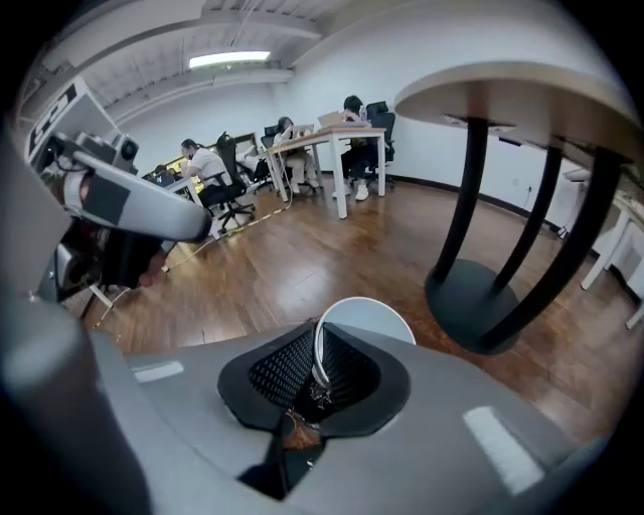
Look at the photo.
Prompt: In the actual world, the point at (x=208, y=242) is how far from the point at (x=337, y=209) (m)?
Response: 1.488 m

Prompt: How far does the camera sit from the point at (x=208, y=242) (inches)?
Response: 58.9 in

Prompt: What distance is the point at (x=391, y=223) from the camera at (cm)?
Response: 114.3 cm

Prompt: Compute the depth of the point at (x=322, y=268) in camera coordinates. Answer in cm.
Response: 89.3 cm

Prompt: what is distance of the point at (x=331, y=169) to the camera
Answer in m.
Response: 2.996 m

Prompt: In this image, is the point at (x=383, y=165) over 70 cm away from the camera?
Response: yes

